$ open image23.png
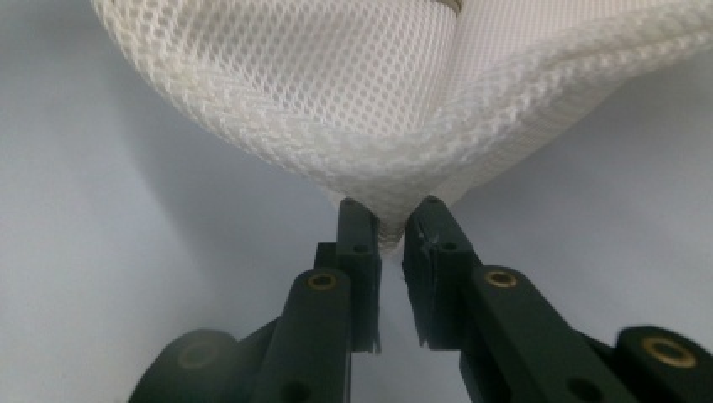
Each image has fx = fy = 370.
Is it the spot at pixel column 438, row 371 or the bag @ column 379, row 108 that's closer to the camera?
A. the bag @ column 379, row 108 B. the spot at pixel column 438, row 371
B.
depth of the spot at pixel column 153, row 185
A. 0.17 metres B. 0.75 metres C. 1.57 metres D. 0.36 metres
A.
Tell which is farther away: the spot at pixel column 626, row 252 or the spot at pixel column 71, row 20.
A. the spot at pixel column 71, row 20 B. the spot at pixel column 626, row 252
A.
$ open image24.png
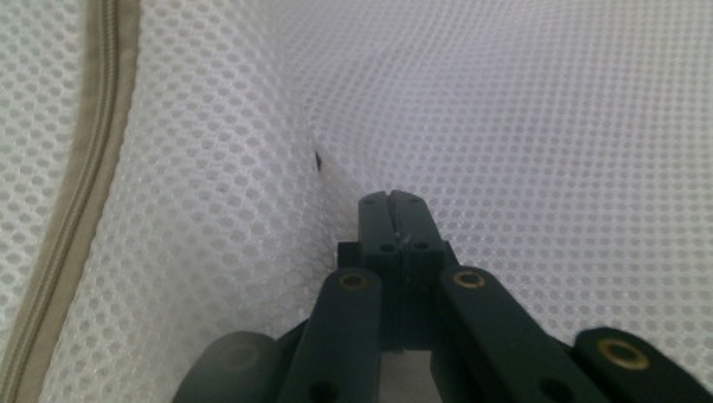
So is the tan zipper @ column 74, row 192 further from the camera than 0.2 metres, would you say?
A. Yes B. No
B.
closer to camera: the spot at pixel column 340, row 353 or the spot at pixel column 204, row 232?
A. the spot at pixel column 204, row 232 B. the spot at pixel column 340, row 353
B.
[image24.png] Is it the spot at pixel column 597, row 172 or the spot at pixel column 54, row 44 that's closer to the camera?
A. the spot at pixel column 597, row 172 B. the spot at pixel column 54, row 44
B.
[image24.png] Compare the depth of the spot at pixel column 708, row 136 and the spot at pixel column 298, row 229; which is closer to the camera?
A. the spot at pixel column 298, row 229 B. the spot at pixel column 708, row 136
A.
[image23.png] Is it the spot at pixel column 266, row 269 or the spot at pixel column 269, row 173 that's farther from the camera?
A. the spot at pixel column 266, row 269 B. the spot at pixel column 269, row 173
B.
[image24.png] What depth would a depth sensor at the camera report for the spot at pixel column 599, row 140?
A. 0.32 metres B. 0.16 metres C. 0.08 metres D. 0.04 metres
B.
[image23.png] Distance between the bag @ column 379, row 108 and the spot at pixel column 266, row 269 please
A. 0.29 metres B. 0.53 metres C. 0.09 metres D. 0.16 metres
C.
